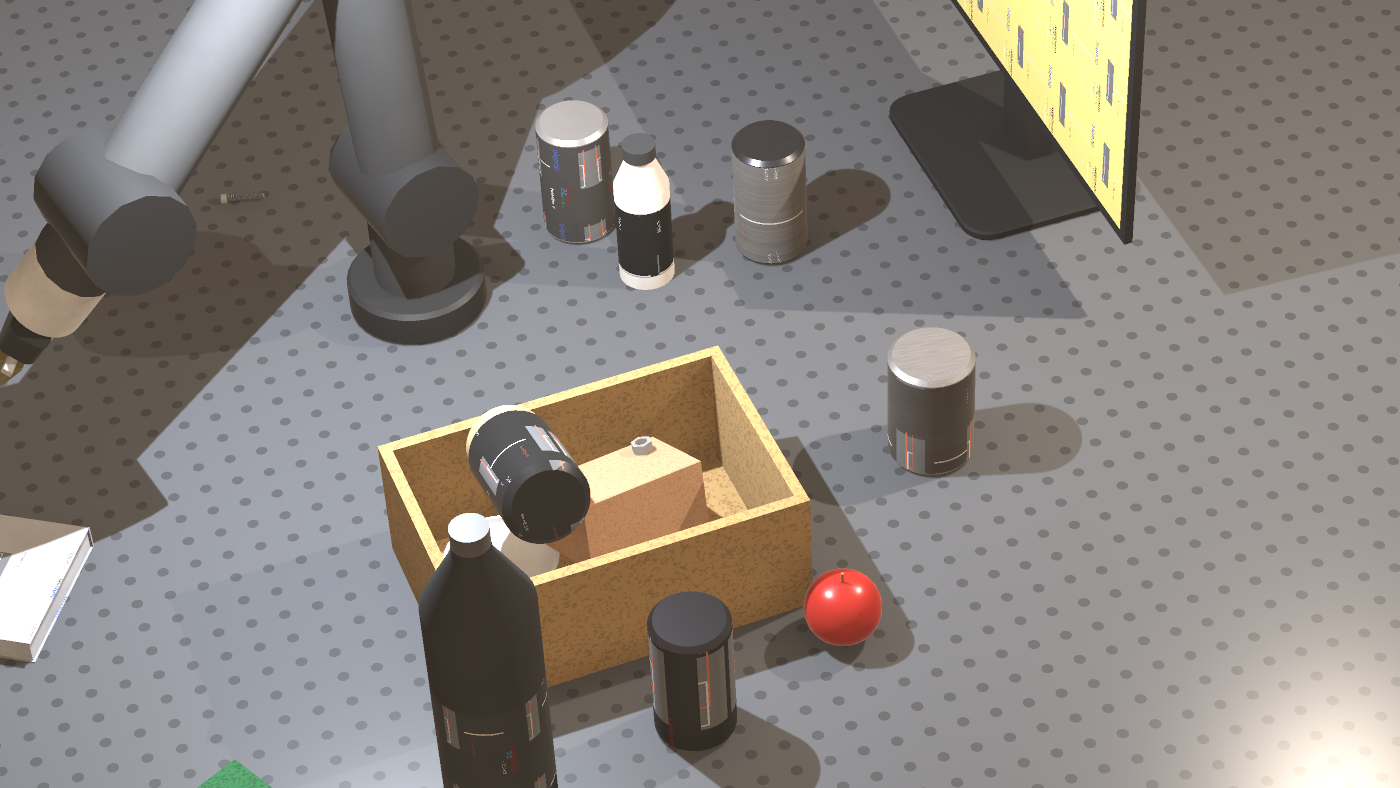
the box @ (637,500) z distance from camera (metres) = 2.81
shallower of the monitor @ (1036,117) and the bottle @ (486,666) = bottle
the can @ (931,400) / the monitor @ (1036,117) distance (metres) = 0.38
distance from camera to the can @ (931,400) (metres) = 2.88
